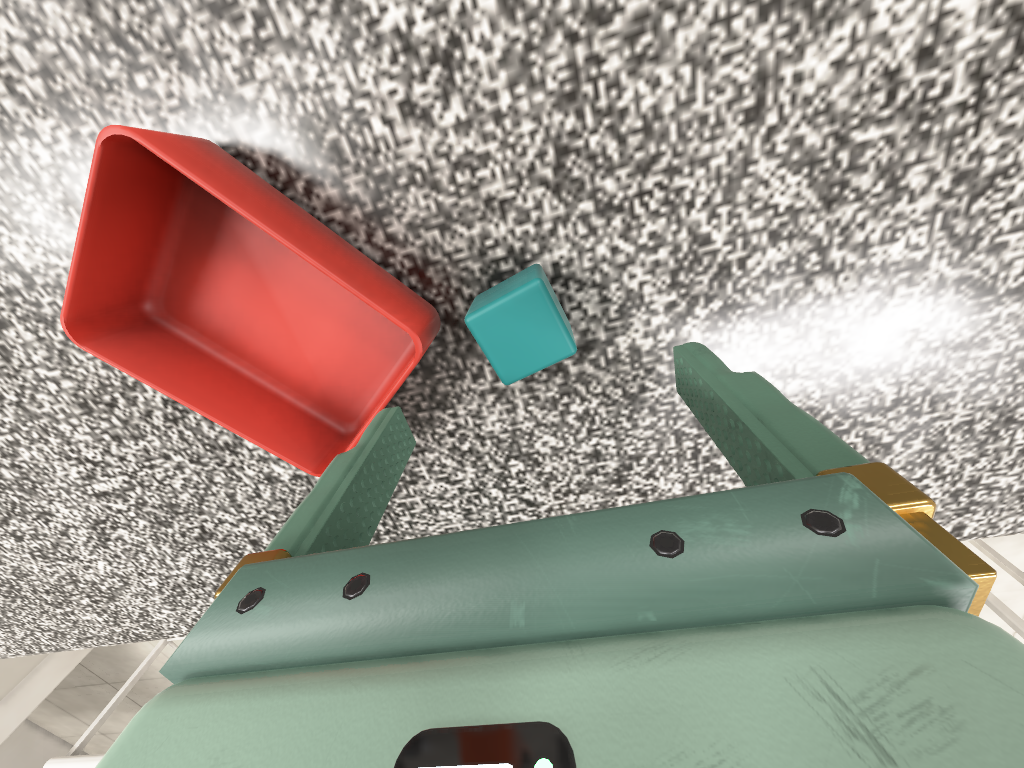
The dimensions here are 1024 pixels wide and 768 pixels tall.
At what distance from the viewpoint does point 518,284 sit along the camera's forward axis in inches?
6.51

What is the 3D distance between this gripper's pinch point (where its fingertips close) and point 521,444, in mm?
99

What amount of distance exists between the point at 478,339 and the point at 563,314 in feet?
0.150

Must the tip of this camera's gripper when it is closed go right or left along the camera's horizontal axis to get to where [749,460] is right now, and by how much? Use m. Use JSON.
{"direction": "right", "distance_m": 0.050}

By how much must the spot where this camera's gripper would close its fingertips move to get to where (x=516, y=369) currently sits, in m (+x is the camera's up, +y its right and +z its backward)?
(0.013, -0.007, -0.024)

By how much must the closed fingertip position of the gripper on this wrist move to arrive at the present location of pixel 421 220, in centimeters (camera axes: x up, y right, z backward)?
(8.7, -5.4, -3.3)

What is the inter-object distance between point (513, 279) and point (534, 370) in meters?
0.046

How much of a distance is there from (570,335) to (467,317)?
0.047 m

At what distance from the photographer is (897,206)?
6.81 inches

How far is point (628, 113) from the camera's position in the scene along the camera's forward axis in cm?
16.2

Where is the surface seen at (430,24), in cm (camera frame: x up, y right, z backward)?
(14.6, -3.3, -15.1)

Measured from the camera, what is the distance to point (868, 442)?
0.233m

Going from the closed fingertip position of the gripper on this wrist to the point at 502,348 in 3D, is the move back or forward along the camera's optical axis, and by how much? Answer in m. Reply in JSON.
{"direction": "forward", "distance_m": 0.019}

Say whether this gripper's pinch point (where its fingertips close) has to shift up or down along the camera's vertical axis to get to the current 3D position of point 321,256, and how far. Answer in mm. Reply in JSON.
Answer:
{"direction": "up", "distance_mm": 60}

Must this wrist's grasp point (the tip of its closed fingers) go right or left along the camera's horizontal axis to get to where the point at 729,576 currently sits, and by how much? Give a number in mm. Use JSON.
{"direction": "right", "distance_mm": 19}

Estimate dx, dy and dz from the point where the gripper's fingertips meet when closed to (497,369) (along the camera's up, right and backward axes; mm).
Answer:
(13, -16, -25)

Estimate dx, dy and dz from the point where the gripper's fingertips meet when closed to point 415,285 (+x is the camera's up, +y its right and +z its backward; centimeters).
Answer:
(5.9, -6.1, -4.8)

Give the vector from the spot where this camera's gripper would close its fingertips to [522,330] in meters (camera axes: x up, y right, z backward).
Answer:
(0.030, -0.004, -0.015)

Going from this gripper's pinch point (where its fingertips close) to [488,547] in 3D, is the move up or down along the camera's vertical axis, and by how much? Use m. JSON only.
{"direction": "down", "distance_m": 0.021}

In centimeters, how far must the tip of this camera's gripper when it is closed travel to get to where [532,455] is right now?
10.6
